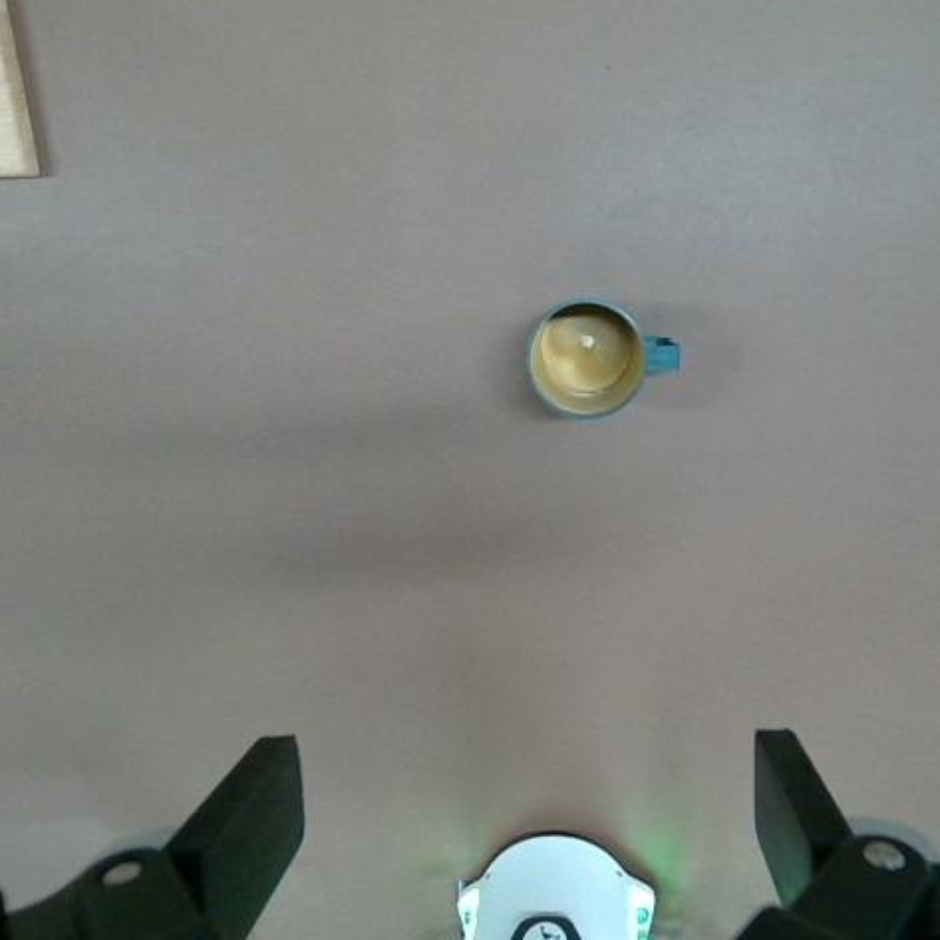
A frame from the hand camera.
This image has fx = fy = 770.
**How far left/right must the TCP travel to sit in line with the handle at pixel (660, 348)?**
76 mm right.

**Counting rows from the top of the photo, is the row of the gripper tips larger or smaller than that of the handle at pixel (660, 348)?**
Larger.

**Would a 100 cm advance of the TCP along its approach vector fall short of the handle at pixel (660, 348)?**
No.

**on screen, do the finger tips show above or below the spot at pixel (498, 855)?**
Above.

